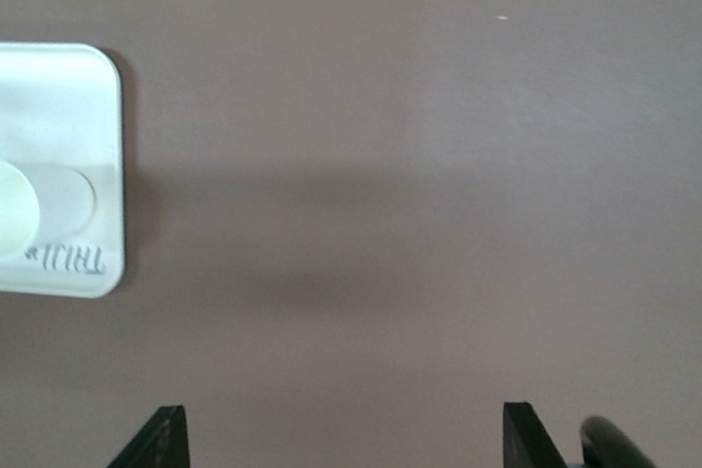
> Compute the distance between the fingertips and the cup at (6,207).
It's 40.2 cm.
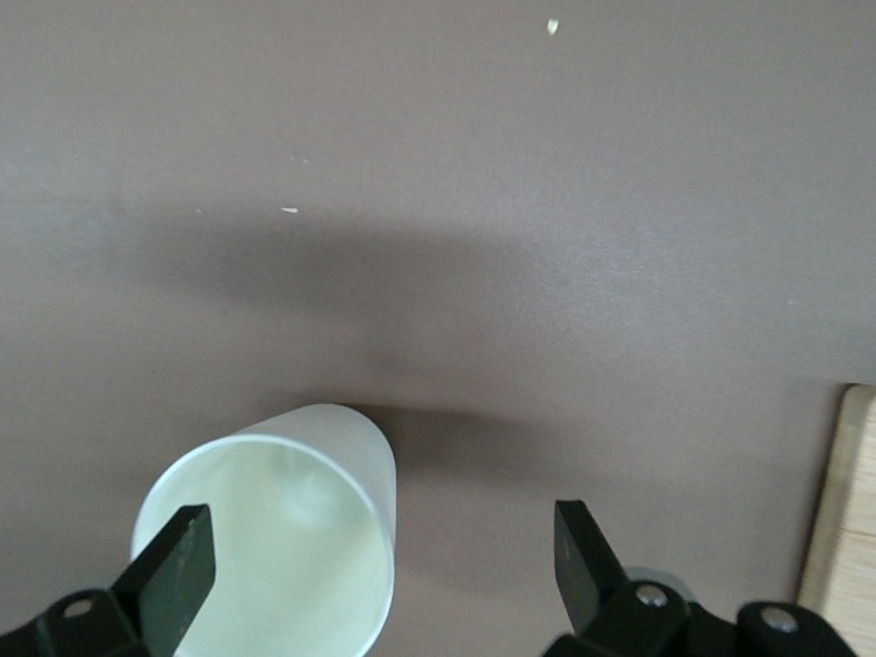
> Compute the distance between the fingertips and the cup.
It's 9.2 cm.
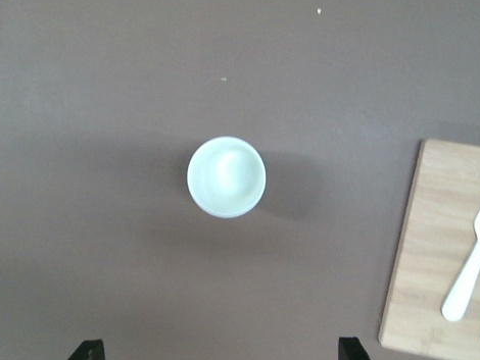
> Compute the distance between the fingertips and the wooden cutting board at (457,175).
It's 35.7 cm.
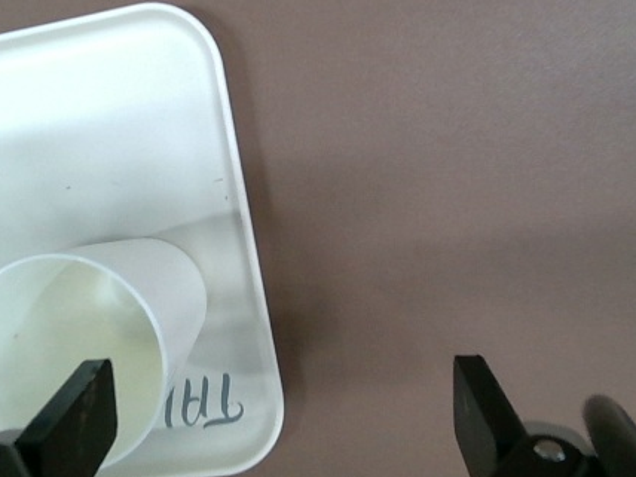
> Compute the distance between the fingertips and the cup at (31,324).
It's 14.1 cm.
